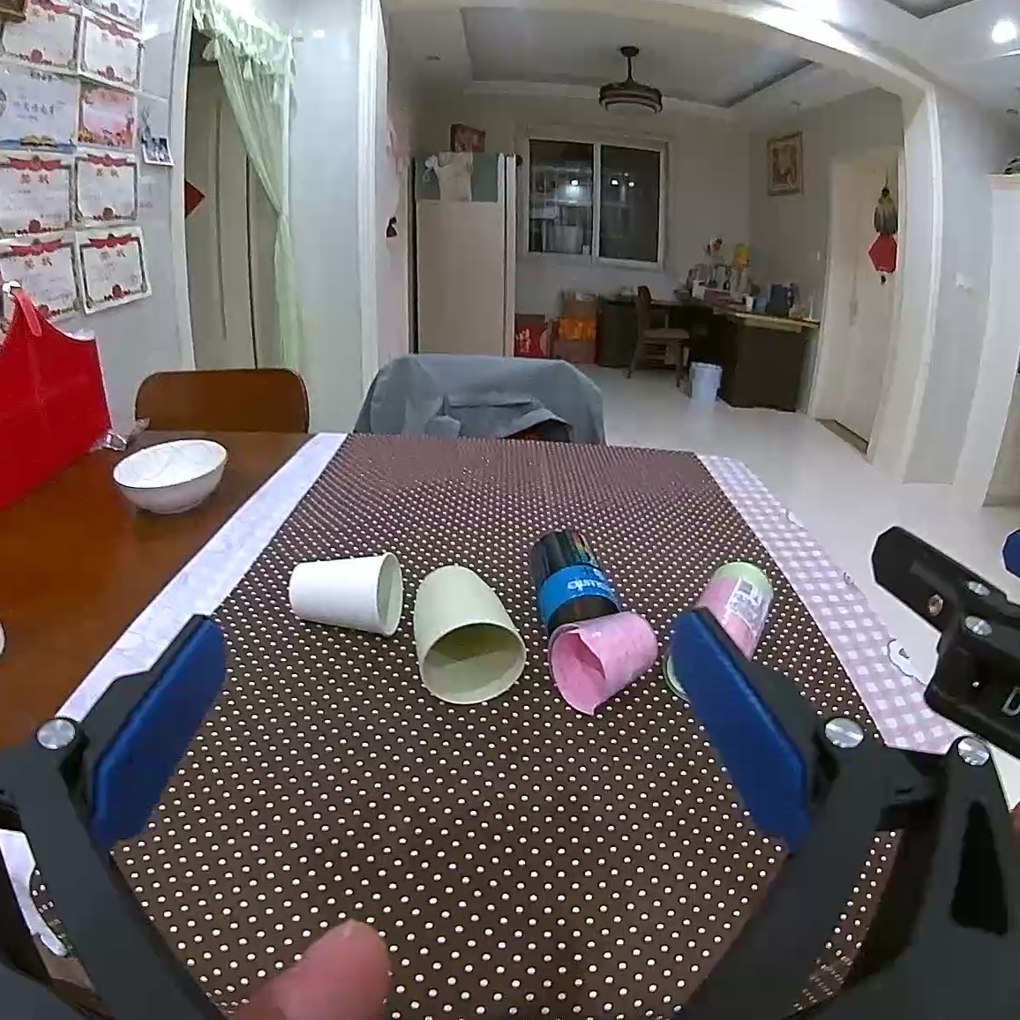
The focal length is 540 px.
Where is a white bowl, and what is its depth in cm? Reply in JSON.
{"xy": [185, 483], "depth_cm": 64.2}
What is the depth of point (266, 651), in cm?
43.8
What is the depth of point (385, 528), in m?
0.645
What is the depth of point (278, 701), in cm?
38.5
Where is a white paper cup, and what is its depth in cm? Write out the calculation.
Position in the image: (347, 591)
Edge pixels: (342, 559), (349, 627)
Apparent size = sqrt((349 - 342)^2 + (627 - 559)^2) = 68 px
Real size: about 5.9 cm
Depth = focal length * real size / apparent size = 540 * 5.9 / 68 = 46.9 cm
